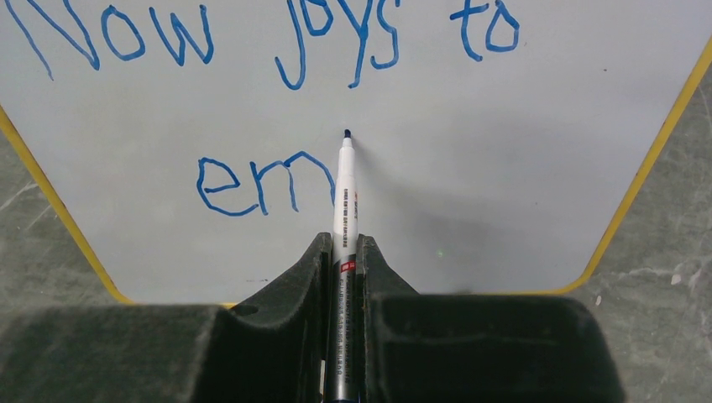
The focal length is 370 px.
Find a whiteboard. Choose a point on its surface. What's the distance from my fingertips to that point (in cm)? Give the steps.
Where the fingertips would meet: pixel (348, 245), depth ≈ 14.9 cm
Whiteboard: pixel (181, 111), depth ≈ 18.0 cm
Ahead = object depth − fingertip depth = 18.0 − 14.9 = 3.1 cm
Right of the fingertips ≈ -8.4 cm
Down from the fingertips ≈ -6.3 cm
Distance = √(ahead² + right² + down²) = √(3.1² + (-8.4)² + (-6.3)²) = 10.9 cm
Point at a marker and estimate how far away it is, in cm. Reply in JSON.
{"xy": [339, 382], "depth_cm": 9.5}
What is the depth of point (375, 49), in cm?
16.6
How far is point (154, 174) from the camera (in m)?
0.201
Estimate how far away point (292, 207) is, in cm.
22.0
